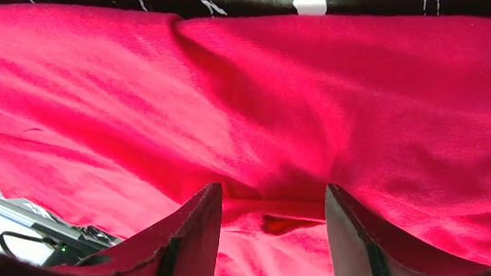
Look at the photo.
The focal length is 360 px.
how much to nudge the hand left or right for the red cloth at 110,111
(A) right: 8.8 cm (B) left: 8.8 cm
(B) left: 8.8 cm
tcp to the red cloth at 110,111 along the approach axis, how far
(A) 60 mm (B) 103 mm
(A) 60 mm
